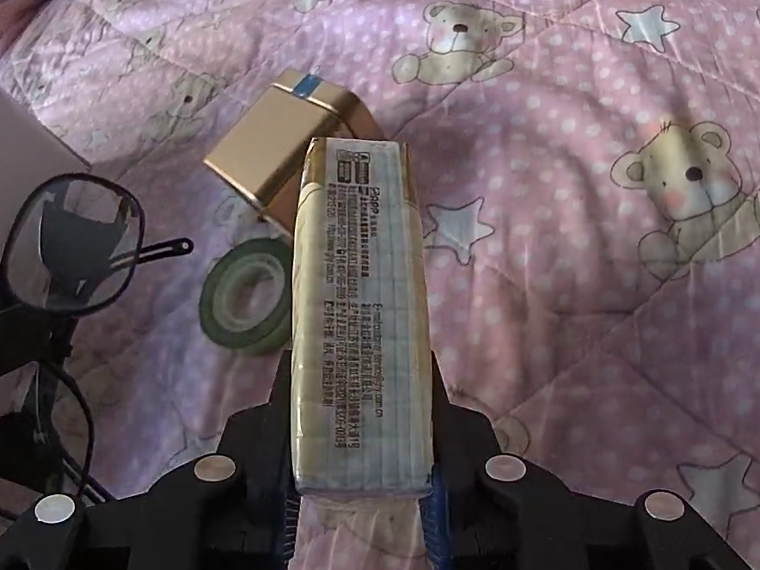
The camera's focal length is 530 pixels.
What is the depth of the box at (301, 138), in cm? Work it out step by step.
Actual size ≈ 5.2 cm
Edge pixels: (246, 198), (347, 90)
Size in pixels = √((347 - 246)² + (198 - 90)²) = 148 px
Distance = focal length · actual size / size in pixels = 530 · 5.2 / 148 = 18.6 cm
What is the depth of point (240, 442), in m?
0.09
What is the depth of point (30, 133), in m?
0.29
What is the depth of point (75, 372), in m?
0.24
